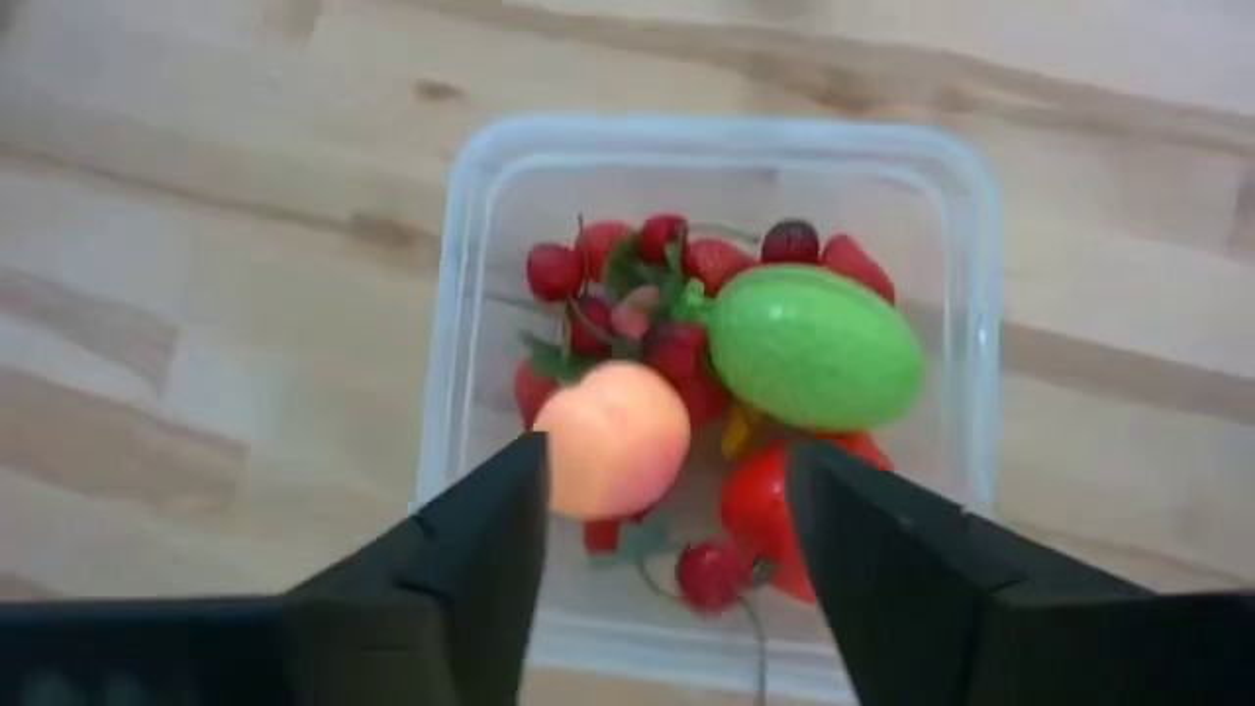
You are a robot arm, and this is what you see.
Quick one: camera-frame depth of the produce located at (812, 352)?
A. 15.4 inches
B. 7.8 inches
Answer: B
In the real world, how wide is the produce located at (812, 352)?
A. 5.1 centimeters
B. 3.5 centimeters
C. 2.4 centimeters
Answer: A
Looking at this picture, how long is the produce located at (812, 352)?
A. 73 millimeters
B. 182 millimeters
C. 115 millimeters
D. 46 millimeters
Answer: A
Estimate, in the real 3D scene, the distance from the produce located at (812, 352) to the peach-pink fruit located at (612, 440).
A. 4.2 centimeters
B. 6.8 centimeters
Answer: B
